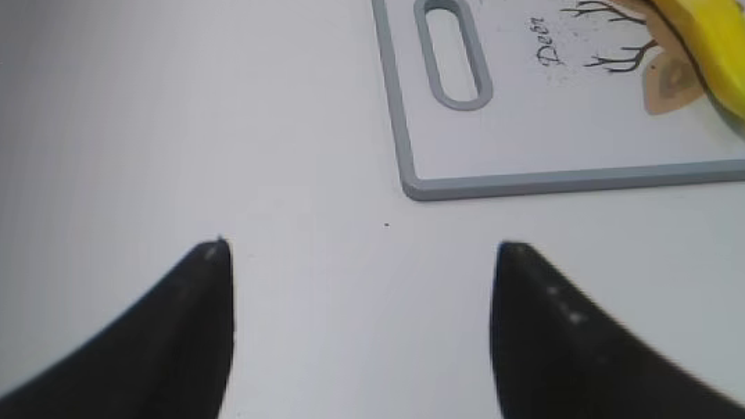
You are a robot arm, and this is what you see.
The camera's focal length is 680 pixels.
The board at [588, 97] lies roughly 352 millimetres from the fingertips.
